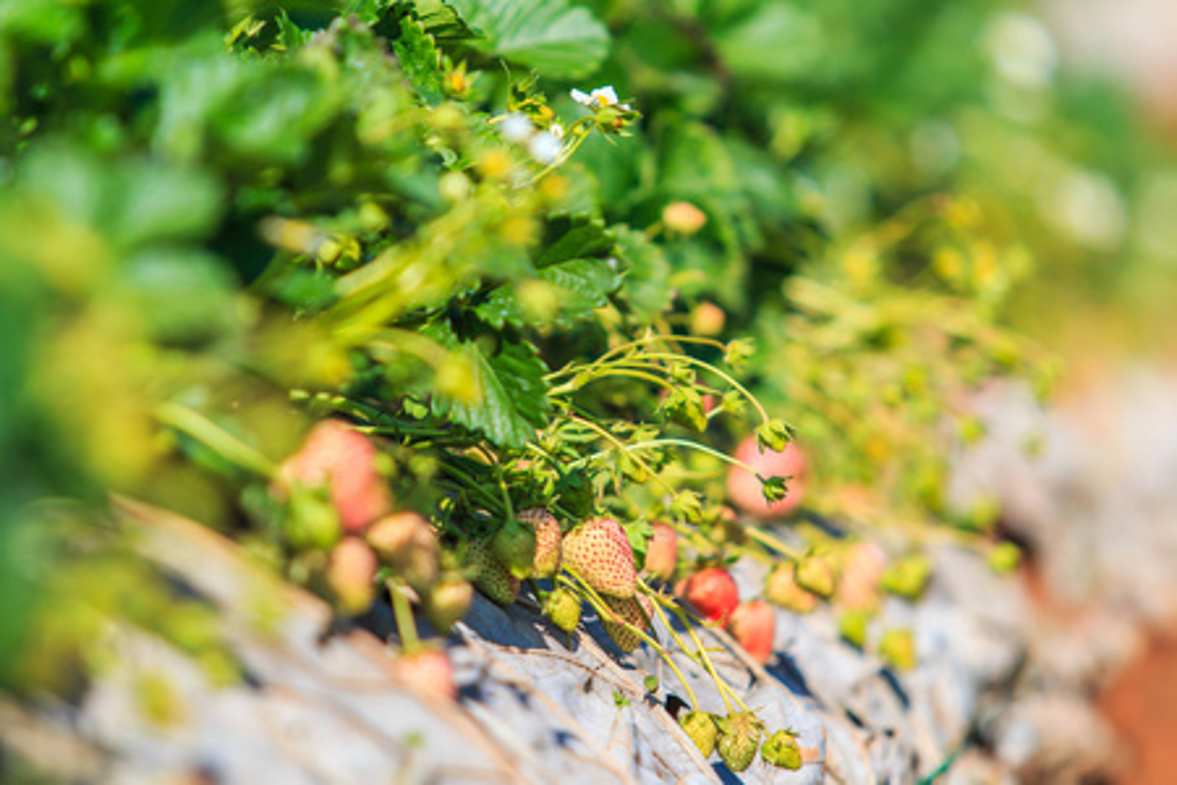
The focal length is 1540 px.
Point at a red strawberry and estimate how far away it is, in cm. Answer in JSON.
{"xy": [341, 474], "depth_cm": 45.4}
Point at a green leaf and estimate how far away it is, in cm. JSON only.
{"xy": [566, 276], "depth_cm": 53.9}
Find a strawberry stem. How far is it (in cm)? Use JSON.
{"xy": [629, 626], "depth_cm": 52.9}
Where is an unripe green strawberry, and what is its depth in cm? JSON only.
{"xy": [602, 558], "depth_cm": 51.8}
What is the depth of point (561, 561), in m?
0.515
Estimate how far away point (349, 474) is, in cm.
45.5
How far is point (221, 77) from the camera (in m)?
0.415
